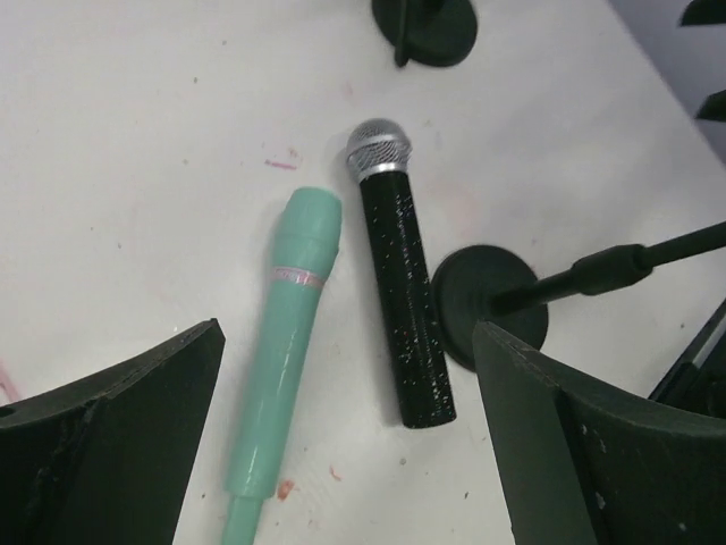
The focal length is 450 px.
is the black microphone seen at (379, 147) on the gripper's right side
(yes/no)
yes

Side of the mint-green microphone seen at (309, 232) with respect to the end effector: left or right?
left

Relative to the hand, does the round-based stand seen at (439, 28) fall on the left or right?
right

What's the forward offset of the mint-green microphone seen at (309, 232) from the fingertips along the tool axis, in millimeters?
132 millimeters

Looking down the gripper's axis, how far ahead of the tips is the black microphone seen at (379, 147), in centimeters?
20.1 centimeters

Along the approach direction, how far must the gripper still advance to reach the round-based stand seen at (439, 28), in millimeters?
366 millimeters

